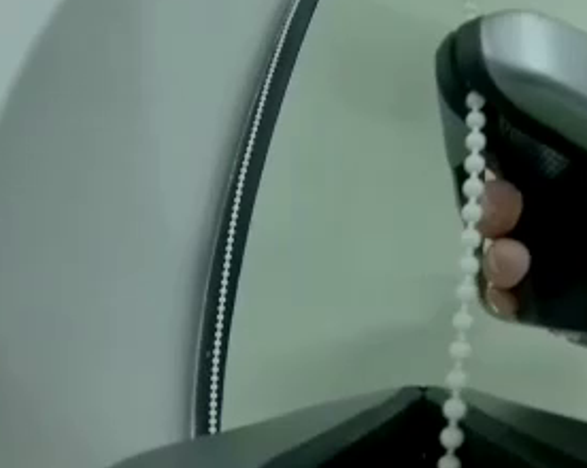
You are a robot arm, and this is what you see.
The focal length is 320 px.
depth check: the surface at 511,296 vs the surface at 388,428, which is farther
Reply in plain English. Comparing how far the surface at 511,296 and the surface at 388,428 are from the camera, the farther is the surface at 511,296.
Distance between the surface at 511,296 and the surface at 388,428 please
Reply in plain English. In the real scene, the surface at 511,296 and the surface at 388,428 are separated by 7.1 centimetres, point to point.
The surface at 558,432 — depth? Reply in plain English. The distance between the lens and the surface at 558,432 is 4.8 centimetres.
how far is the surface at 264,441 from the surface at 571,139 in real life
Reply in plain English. Going straight from the surface at 571,139 to the surface at 264,441 covers 11.1 centimetres.
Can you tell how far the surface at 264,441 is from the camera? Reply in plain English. Along the camera's viewing axis, the surface at 264,441 is 7.2 centimetres out.
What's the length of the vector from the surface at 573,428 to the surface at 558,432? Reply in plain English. The real-world distance between the surface at 573,428 and the surface at 558,432 is approximately 0.5 centimetres.
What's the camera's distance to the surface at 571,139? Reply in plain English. From where the picture was taken, the surface at 571,139 is about 6.2 centimetres away.
